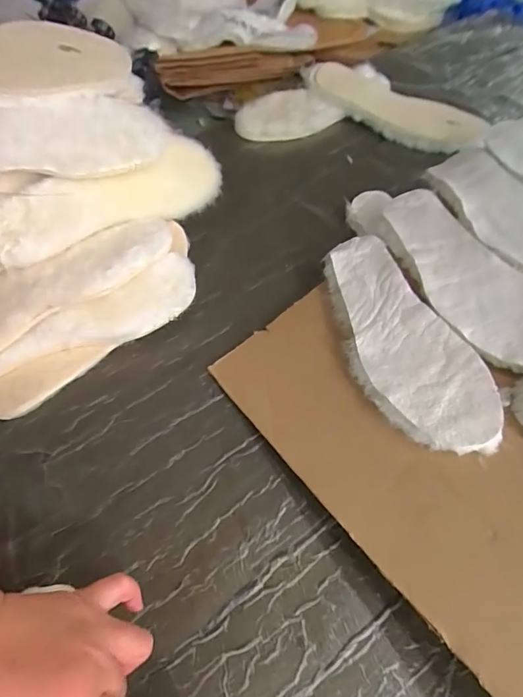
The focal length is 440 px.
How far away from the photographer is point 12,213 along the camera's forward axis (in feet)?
1.411

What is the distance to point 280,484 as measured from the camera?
409 millimetres

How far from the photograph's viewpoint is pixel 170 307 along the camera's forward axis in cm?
46.7

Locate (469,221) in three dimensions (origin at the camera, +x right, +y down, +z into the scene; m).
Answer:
(0.231, -0.140, 0.485)

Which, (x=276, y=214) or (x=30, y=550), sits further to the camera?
(x=276, y=214)

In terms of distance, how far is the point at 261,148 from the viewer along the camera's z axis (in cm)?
67.1

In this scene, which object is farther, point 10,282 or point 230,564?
point 10,282

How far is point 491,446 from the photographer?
34.8cm

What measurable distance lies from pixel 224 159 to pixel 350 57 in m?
0.396

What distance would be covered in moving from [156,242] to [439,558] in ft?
1.273

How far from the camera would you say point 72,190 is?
44.3cm

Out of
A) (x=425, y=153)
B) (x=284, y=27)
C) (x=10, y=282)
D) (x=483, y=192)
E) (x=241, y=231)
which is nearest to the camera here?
(x=10, y=282)

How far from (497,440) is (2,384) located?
1.544 feet

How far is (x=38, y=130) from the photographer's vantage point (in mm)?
419

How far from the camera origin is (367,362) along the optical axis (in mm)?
413

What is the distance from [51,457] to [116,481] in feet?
0.232

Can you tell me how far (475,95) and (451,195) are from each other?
1.037 ft

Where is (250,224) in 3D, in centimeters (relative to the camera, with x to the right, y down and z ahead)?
(-1.5, -16.5, 58.6)

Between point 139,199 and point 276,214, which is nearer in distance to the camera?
point 139,199

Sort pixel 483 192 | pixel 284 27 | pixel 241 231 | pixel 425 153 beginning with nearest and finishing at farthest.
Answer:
pixel 483 192 → pixel 241 231 → pixel 425 153 → pixel 284 27

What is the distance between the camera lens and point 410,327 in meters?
0.423

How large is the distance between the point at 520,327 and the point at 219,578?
0.345 meters

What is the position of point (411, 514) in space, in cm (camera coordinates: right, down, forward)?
(12.1, 13.4, 35.4)
